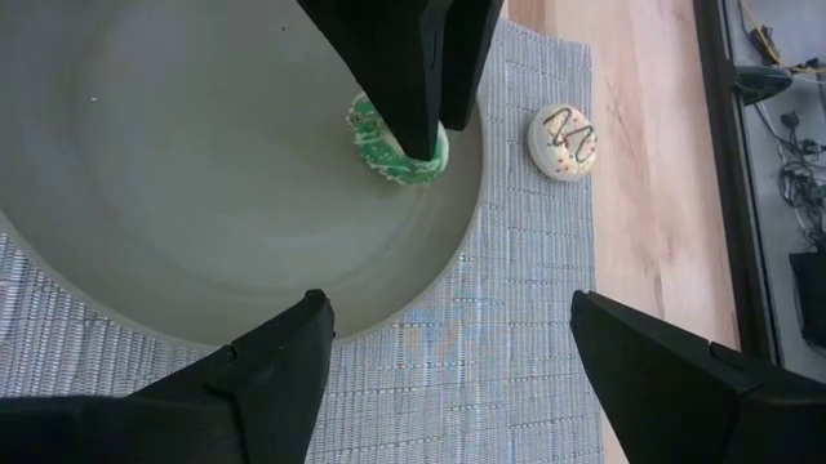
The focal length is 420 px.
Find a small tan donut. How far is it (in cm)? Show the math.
Location: (560, 130)
Edges: (562, 105), (562, 179)
Size in pixels = 179 - 105 = 74 px
True size ≈ 4.6 cm
Depth = focal length · true size / size in pixels = 420 · 4.6 / 74 = 26.1 cm
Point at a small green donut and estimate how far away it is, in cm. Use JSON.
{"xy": [396, 166], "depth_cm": 18.3}
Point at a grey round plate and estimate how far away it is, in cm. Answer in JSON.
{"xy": [196, 201], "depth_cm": 16.9}
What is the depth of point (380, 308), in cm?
18.1
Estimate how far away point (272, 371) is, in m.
0.070
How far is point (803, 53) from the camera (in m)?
2.640
